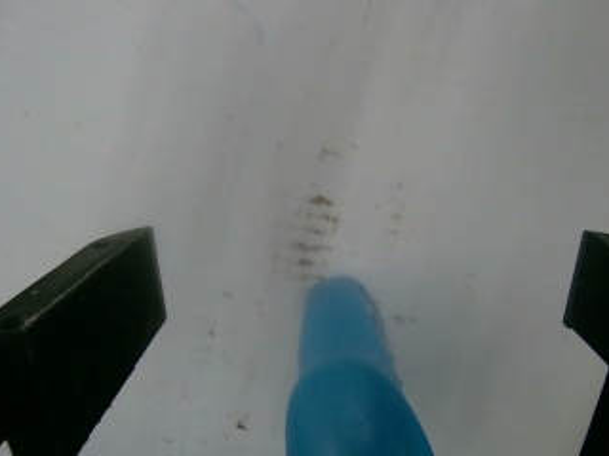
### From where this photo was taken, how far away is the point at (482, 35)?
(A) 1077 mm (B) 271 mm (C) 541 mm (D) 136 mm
B

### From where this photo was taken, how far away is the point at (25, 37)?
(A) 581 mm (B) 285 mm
B

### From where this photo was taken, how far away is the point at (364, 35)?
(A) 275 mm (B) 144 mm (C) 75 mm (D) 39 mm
A

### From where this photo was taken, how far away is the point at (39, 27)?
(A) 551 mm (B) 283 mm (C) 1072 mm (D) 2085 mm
B

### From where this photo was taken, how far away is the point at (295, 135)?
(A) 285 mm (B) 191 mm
A

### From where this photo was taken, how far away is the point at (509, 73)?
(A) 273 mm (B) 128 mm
A

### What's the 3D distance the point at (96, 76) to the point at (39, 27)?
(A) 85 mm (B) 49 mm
B

